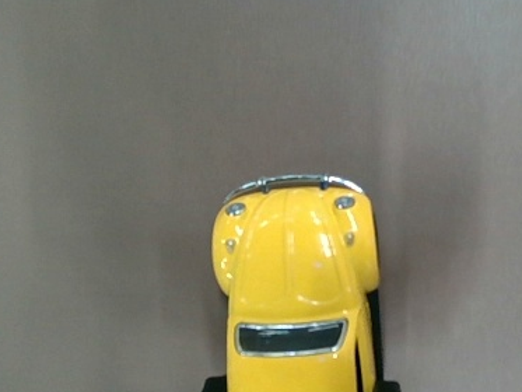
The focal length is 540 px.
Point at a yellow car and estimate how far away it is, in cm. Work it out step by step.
Position in the image: (293, 240)
Opposite edges: (227, 359), (376, 355)
Size in the image = √((376 - 227)² + (359 - 355)²) = 149 px
Actual size ≈ 3.9 cm
Depth = focal length · actual size / size in the image = 540 · 3.9 / 149 = 14.1 cm
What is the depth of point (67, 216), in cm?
17.0
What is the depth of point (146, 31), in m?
0.16
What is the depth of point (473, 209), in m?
0.16
